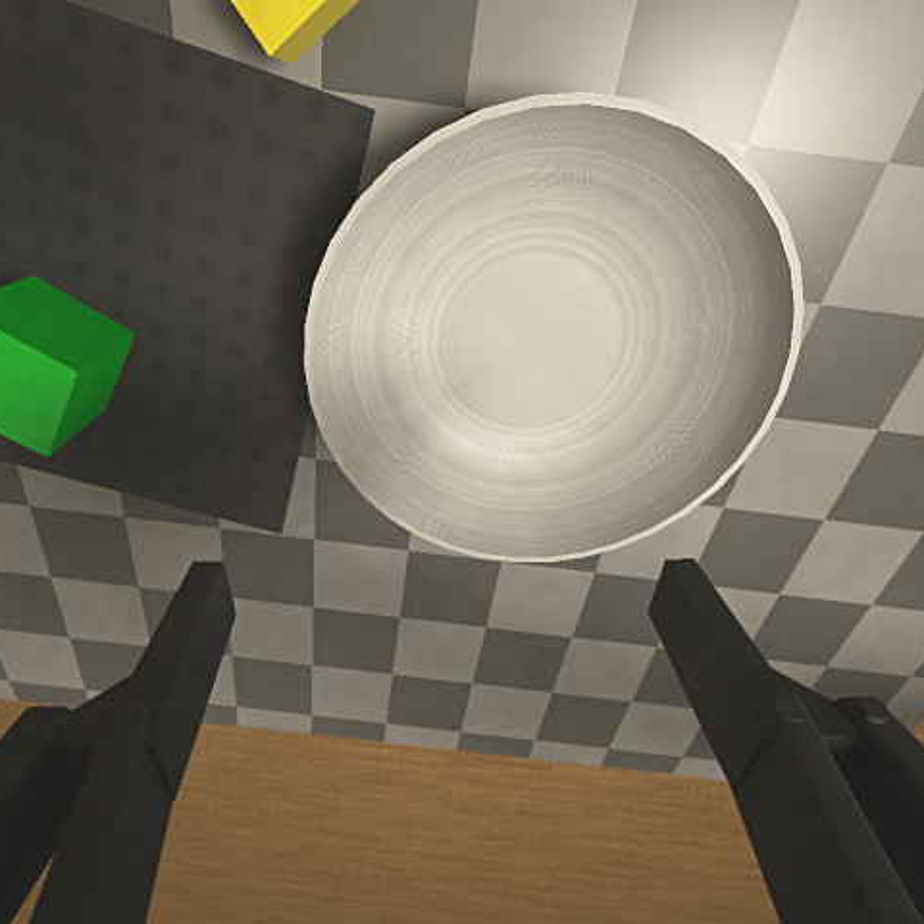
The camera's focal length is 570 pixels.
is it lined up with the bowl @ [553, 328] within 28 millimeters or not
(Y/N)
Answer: N
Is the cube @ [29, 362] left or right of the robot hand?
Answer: left
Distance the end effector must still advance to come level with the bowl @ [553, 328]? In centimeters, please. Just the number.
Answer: 13.3
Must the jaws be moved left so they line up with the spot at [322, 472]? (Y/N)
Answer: Y
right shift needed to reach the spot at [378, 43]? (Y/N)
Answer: N
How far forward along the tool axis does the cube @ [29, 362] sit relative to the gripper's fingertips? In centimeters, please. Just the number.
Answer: 10.6
